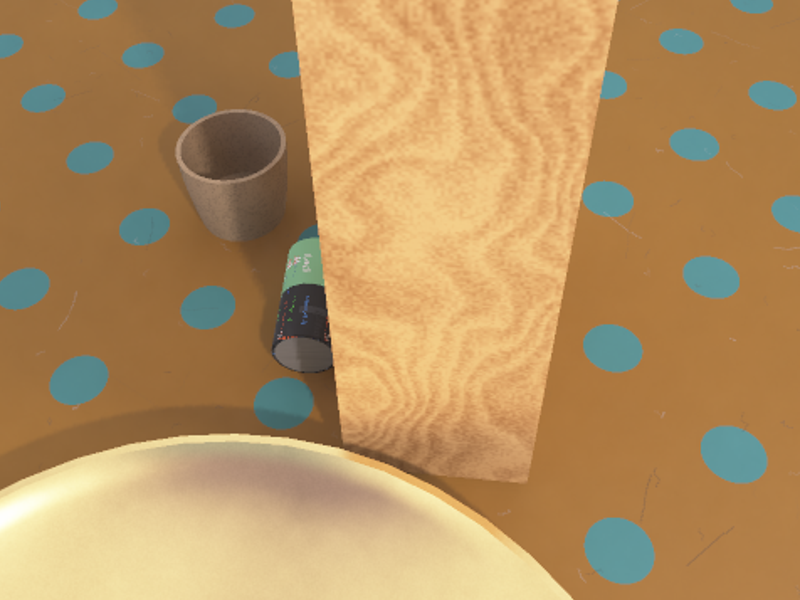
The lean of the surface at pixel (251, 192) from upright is 3°.
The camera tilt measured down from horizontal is 52°.
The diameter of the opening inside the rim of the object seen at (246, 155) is 44 millimetres.
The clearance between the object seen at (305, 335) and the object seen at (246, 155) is 26 millimetres.
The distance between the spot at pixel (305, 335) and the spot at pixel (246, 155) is 116 millimetres.
